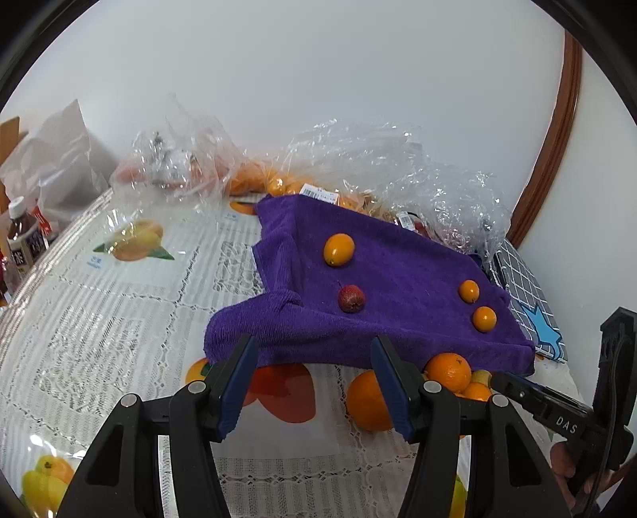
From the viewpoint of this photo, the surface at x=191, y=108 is 13 in away.
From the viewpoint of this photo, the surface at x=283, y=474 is 4 in away.
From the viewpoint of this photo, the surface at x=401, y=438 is 5 in away.
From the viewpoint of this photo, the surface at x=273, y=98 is 14 in away.
